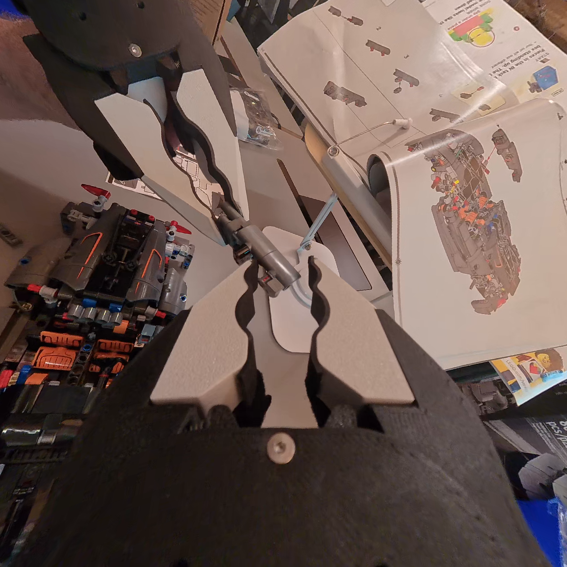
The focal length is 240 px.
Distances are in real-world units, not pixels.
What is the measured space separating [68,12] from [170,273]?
16.6cm

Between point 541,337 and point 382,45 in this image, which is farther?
point 382,45

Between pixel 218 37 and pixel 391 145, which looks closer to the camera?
pixel 391 145

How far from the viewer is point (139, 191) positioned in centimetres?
31.1

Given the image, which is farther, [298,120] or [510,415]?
[298,120]

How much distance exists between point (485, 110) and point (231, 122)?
0.938 ft

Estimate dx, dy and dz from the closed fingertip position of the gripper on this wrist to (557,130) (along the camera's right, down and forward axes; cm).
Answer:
(26.7, -13.5, 8.0)

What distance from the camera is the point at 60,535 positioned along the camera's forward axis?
41mm

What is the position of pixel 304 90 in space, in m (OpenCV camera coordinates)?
(0.026, -0.238, 0.294)

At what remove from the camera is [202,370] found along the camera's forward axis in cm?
6.9

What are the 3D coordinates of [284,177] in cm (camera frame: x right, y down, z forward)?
(0.3, -24.6, 55.4)

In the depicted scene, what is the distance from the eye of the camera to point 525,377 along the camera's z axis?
221mm

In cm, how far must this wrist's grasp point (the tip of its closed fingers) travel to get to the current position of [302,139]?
73.8

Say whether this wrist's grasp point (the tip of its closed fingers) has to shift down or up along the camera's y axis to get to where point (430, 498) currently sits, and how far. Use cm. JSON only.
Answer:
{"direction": "down", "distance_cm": 5.4}

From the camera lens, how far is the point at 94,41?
0.121 meters

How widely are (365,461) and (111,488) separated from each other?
48mm

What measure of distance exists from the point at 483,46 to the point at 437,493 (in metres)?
0.460

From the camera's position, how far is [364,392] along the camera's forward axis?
0.210ft

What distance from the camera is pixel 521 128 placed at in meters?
0.224

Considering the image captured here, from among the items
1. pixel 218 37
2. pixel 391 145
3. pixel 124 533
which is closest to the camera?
pixel 124 533

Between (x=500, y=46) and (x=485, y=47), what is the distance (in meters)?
0.017

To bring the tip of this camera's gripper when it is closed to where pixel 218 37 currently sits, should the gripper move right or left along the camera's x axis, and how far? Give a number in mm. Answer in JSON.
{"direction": "left", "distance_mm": 173}

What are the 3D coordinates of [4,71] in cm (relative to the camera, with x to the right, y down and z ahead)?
(-18.6, -14.1, 15.8)

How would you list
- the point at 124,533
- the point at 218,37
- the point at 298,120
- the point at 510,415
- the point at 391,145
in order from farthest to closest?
the point at 298,120, the point at 218,37, the point at 510,415, the point at 391,145, the point at 124,533

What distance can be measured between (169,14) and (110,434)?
20.2 centimetres

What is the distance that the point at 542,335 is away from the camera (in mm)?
225

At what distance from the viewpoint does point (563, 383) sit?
12.23 inches
